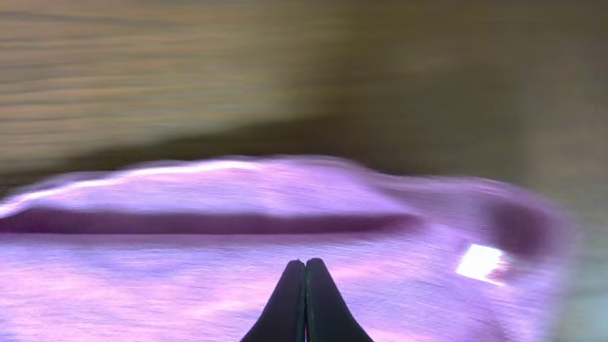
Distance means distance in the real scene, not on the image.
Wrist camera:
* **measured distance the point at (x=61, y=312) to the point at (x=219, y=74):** 15.2 centimetres
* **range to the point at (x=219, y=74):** 13.9 centimetres
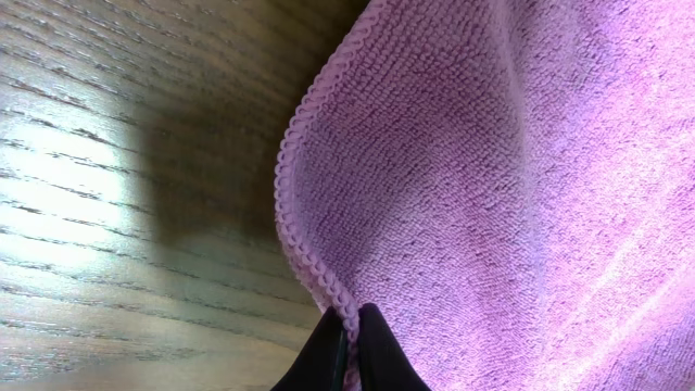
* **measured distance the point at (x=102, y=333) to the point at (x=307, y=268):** 5.8 centimetres
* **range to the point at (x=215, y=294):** 10.1 centimetres
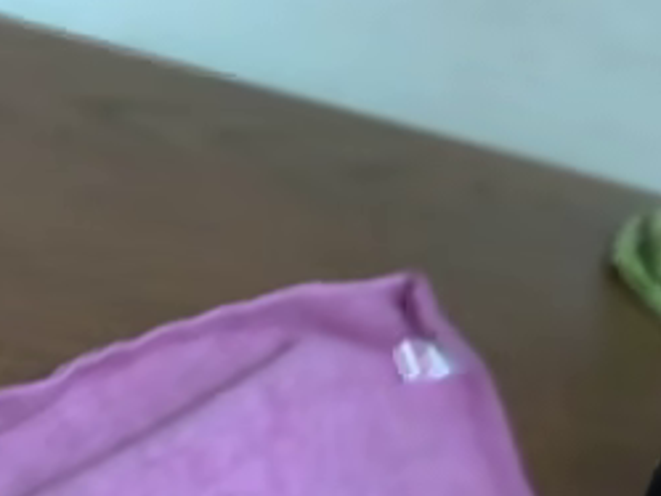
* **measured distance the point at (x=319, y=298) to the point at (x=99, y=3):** 31.6 centimetres
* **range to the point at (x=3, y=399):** 32.3 centimetres
